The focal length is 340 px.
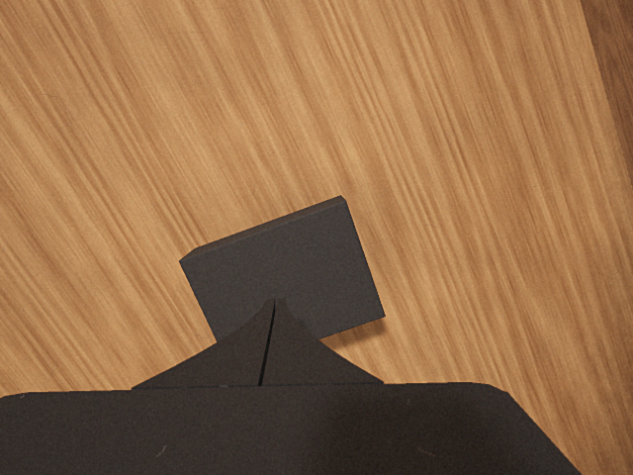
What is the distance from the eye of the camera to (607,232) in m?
0.20

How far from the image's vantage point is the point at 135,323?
0.682 ft

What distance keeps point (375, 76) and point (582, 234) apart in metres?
0.15

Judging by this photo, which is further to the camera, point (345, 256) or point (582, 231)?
point (582, 231)

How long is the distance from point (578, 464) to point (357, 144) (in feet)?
0.88

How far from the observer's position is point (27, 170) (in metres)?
0.19

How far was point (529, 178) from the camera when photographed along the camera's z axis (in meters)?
0.20

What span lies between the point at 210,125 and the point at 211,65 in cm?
3.0

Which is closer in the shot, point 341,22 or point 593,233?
point 341,22

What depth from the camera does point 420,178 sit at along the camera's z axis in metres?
0.19

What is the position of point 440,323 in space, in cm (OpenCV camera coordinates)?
(7.7, 5.3, 21.3)

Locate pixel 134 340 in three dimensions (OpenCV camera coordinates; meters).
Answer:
(-0.112, 0.063, 0.210)

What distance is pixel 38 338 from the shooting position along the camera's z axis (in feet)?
0.68

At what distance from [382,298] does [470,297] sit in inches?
2.14

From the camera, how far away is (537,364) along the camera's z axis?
222 millimetres

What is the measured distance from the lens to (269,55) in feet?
0.58

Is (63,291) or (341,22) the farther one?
(63,291)

